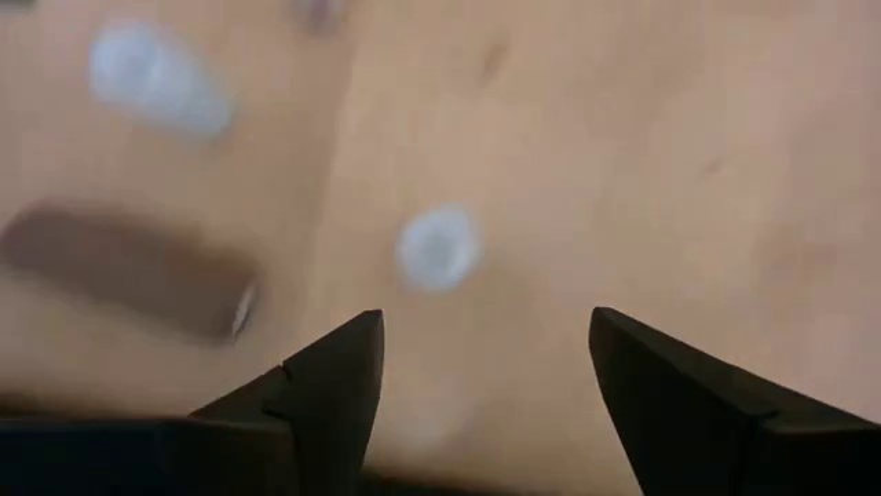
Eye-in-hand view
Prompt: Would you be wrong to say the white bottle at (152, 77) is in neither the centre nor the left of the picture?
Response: yes

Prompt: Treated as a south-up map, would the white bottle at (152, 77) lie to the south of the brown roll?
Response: yes

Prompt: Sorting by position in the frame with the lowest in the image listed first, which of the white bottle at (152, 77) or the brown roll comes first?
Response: the brown roll

